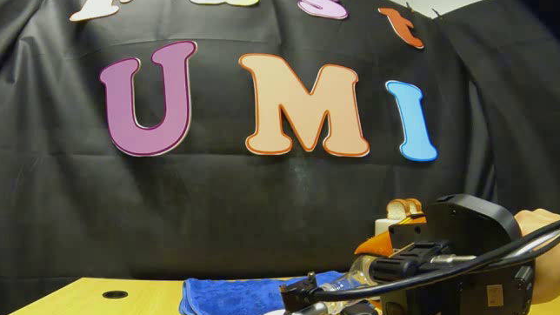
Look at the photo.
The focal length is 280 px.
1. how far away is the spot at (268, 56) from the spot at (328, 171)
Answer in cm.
38 cm.
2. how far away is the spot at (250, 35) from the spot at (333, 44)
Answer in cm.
26 cm.
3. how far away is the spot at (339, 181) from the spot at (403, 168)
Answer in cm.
22 cm.
